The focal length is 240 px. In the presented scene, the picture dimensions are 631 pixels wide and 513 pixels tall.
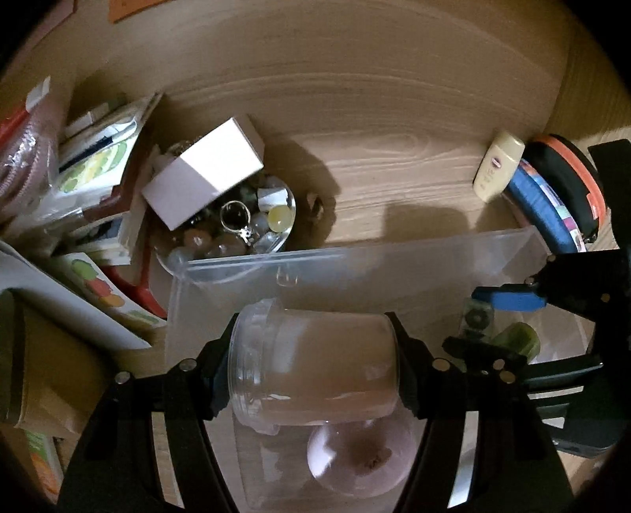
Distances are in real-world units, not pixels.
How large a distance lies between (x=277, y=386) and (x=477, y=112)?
0.312 meters

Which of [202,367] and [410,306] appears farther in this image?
[410,306]

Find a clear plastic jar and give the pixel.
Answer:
(316, 367)

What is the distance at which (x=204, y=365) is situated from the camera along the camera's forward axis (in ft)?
0.245

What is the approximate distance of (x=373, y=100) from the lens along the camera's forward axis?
17.4 cm

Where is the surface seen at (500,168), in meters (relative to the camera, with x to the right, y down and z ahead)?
(0.229, -0.106, 0.218)

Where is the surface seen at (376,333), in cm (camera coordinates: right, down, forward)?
(2.5, 3.1, 9.0)

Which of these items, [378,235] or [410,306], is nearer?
[410,306]

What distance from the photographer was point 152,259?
0.139 m

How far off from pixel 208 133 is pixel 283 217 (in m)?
0.074

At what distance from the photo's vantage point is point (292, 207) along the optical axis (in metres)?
0.168

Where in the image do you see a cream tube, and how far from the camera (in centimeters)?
(499, 166), 21.8 centimeters

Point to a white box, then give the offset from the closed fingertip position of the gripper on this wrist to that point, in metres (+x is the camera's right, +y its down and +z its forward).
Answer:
(205,174), offset (-0.059, -0.079, -0.012)

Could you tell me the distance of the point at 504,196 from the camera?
270mm

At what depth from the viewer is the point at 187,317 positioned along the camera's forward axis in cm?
11.0

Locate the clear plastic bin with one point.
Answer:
[355, 257]

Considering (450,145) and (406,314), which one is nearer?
(406,314)

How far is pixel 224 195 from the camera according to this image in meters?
0.148

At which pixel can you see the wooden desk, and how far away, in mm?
(375, 118), 190 mm

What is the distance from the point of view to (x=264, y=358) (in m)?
0.080

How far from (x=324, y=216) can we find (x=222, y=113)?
135 mm

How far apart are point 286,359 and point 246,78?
17.8 centimetres
